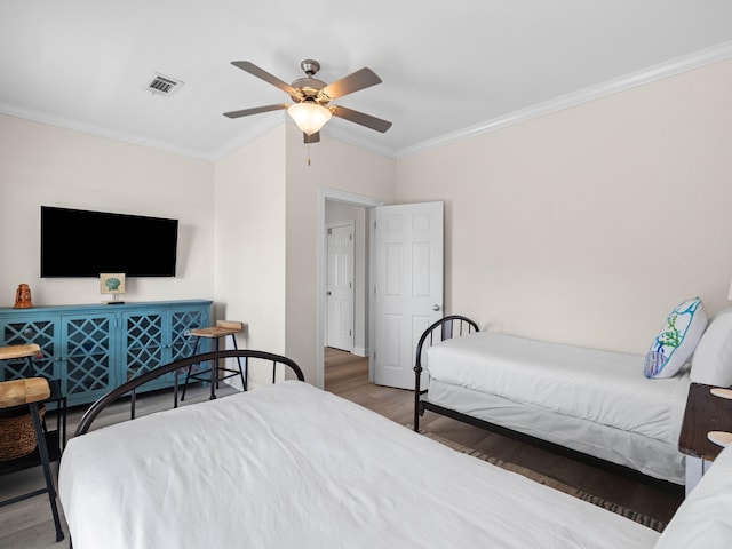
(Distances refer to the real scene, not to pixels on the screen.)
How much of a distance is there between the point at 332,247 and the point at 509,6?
14.6ft

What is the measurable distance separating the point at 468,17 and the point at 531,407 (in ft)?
7.99

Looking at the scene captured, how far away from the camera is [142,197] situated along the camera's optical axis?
12.8ft

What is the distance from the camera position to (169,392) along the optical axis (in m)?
3.81

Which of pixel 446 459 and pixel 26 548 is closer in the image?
pixel 446 459

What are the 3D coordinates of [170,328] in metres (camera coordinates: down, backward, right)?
(0.57, -3.72, -2.06)

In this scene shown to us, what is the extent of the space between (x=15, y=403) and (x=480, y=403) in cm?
264

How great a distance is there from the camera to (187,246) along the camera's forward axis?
4230 millimetres

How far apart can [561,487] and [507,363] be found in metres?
0.78

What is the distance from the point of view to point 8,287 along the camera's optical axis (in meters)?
3.19

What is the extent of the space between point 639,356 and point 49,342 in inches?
190

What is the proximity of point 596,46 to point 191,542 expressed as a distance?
128 inches

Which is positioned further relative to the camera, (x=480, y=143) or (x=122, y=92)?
(x=480, y=143)

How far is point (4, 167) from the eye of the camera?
3160mm

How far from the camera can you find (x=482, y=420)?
2539 mm

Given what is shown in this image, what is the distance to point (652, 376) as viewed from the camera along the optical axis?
6.66ft

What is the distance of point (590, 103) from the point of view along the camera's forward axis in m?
2.91

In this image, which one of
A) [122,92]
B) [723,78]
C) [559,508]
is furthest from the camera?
[122,92]

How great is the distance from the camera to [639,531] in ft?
2.81

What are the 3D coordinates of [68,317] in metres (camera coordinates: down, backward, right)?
(0.38, -3.16, -2.67)

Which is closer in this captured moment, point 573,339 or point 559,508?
point 559,508

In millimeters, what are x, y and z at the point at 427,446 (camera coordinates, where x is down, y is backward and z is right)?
(623, -1276, 221)

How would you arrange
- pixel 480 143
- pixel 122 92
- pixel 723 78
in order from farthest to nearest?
pixel 480 143 > pixel 122 92 > pixel 723 78
